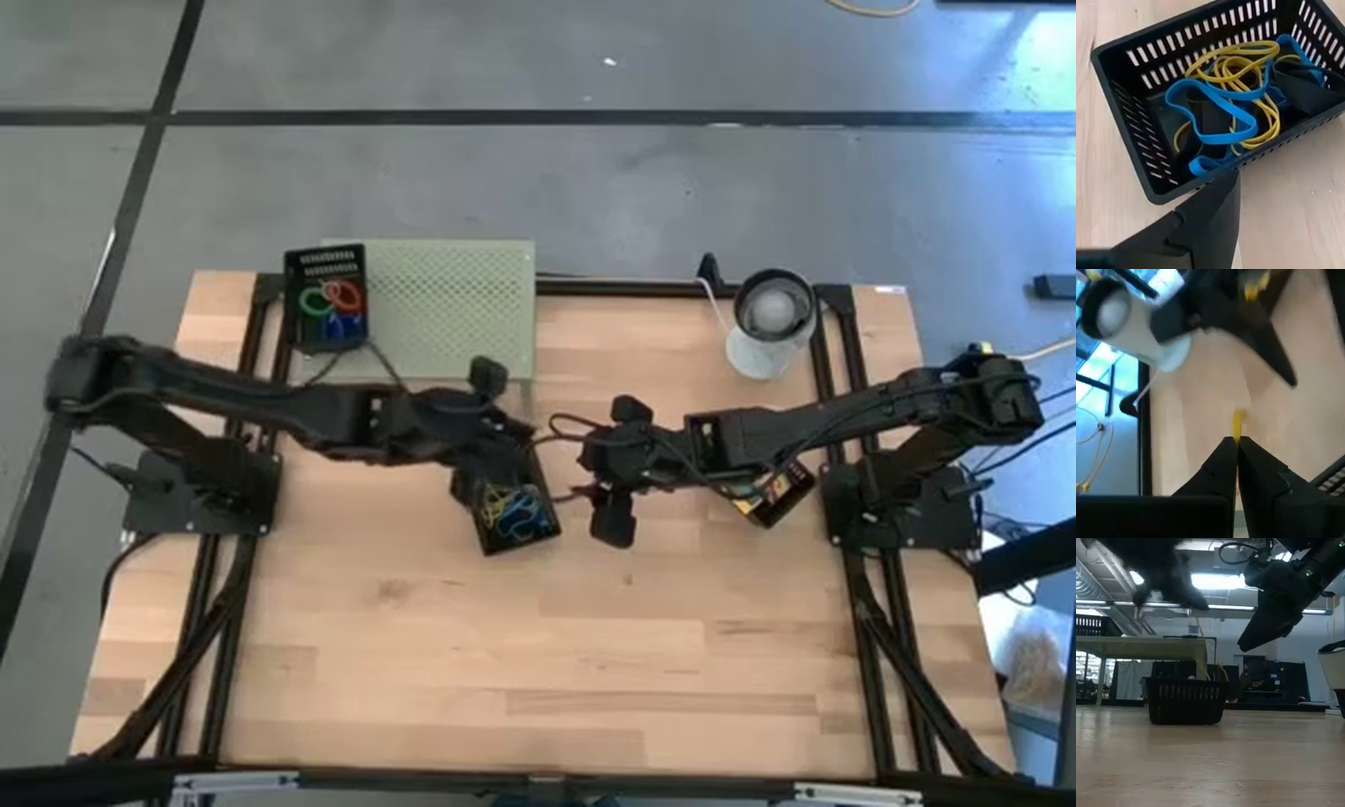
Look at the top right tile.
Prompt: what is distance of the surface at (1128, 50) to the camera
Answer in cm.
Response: 22.2 centimetres

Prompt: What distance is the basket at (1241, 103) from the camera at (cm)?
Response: 22.0 centimetres

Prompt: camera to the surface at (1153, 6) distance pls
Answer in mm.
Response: 299 millimetres

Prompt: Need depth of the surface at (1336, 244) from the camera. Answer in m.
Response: 0.196 metres

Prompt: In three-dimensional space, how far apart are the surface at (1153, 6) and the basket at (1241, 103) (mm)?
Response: 143 millimetres

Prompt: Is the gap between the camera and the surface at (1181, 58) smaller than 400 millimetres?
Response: yes

